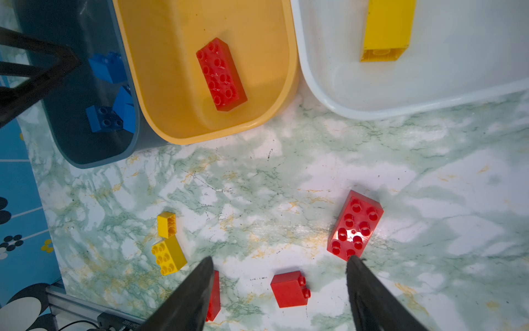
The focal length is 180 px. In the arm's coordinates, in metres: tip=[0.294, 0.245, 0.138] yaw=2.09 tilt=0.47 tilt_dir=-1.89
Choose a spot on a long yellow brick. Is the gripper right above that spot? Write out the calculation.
Long yellow brick: at (386, 28)
Spot straight below the gripper: (310, 194)
Gap right in the picture ≈ 0.059 m
Gap up in the picture ≈ 0.138 m
Picture right, in the arm's axes = (cos(yaw), sin(yaw)) = (cos(2.09), sin(2.09)) = (-0.496, 0.868)
Picture up, in the arm's axes = (-sin(yaw), cos(yaw)) = (-0.868, -0.496)
Move = gap right * picture right + gap up * picture up = 0.059 * (-0.496, 0.868) + 0.138 * (-0.868, -0.496) = (-0.149, -0.017) m
New position = tip + move = (0.294, 0.245) + (-0.149, -0.017) = (0.145, 0.228) m
Distance to move = sqrt((-0.149)^2 + (-0.017)^2) = 0.150 m
Lined up (within 0.02 m)? 0.150 >= 0.02, so no
